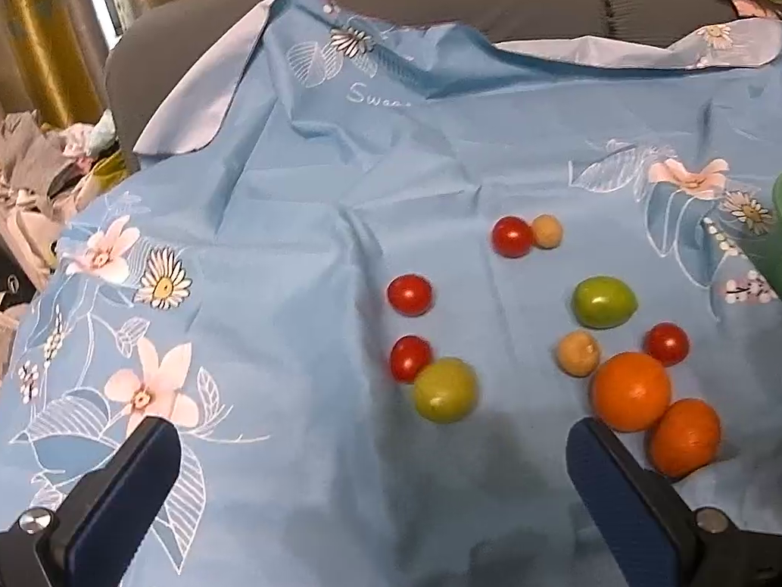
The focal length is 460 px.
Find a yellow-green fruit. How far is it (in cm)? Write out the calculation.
Pixel: (447, 387)
Edges: (445, 358), (445, 423)
Apparent span = 423 − 358 = 65 px
Physical span ≈ 3.5 cm
Distance = focal length × physical span ÷ apparent span = 460 × 3.5 ÷ 65 = 24.8 cm
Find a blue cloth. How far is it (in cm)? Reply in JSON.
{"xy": [346, 544], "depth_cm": 20.3}
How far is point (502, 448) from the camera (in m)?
0.235
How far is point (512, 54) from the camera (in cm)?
55.2
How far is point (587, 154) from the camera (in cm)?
42.6
